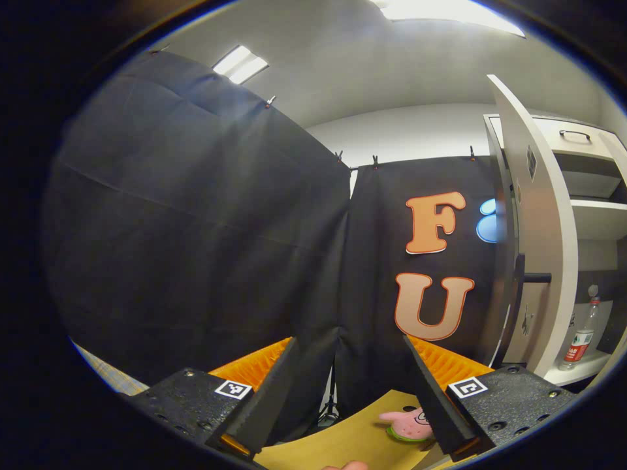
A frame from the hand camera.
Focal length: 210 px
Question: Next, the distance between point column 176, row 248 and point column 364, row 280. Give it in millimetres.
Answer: 745mm

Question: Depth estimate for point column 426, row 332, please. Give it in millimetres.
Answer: 652mm

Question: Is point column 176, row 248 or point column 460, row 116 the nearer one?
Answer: Point column 176, row 248

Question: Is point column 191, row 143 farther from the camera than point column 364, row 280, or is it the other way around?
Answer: Point column 364, row 280

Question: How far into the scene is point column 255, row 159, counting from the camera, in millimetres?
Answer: 657mm

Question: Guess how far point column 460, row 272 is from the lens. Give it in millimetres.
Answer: 649mm

